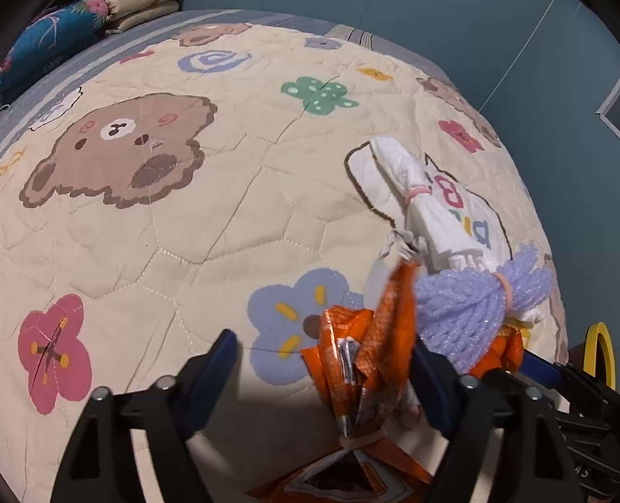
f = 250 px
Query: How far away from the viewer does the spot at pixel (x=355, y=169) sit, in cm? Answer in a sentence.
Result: The estimated depth of the spot at pixel (x=355, y=169) from the camera is 21.2 cm.
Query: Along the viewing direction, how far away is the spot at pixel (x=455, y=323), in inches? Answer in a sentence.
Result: The range from the camera to the spot at pixel (x=455, y=323) is 4.5 in.
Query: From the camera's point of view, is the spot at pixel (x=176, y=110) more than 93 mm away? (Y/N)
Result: Y
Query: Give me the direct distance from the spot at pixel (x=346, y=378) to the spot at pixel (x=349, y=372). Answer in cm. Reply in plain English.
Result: Straight-line distance, the spot at pixel (x=346, y=378) to the spot at pixel (x=349, y=372): 0.3 cm.
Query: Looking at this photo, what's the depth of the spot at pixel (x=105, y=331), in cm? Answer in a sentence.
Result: Along the camera's viewing axis, the spot at pixel (x=105, y=331) is 10.5 cm out.
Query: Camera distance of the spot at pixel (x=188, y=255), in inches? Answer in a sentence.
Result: In camera coordinates, the spot at pixel (x=188, y=255) has a depth of 5.7 in.
